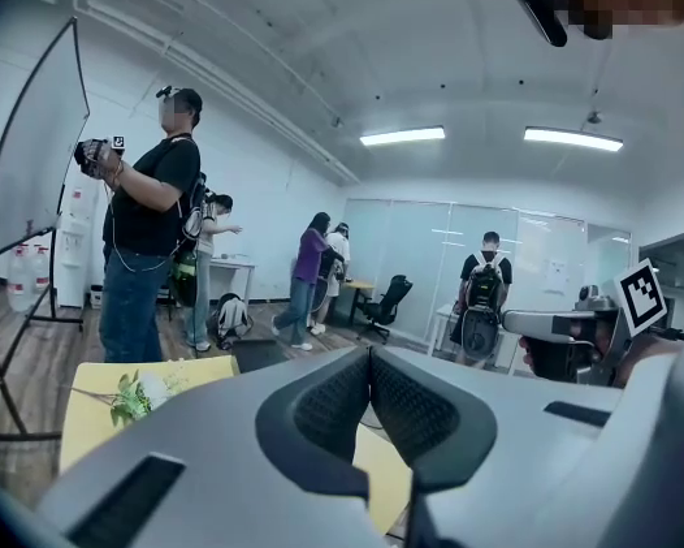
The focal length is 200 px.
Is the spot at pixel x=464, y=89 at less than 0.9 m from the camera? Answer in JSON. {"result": false}
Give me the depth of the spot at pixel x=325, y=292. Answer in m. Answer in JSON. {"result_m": 2.98}
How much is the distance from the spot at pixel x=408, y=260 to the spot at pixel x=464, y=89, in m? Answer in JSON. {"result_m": 3.25}
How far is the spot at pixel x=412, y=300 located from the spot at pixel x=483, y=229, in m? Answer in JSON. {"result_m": 1.85}
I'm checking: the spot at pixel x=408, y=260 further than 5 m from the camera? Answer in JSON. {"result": false}
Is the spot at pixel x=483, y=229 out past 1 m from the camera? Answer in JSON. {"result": true}
